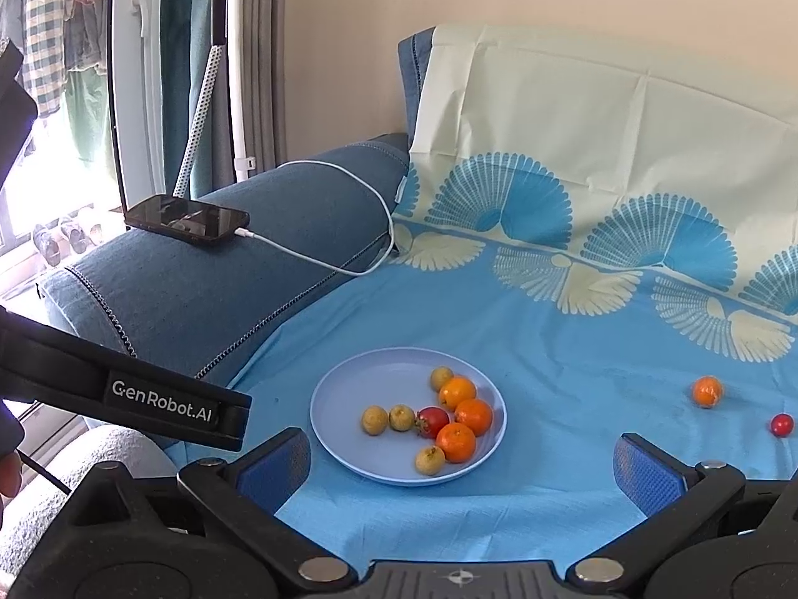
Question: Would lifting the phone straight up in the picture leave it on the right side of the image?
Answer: No.

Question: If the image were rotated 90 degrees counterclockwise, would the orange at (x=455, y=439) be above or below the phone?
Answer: Above.

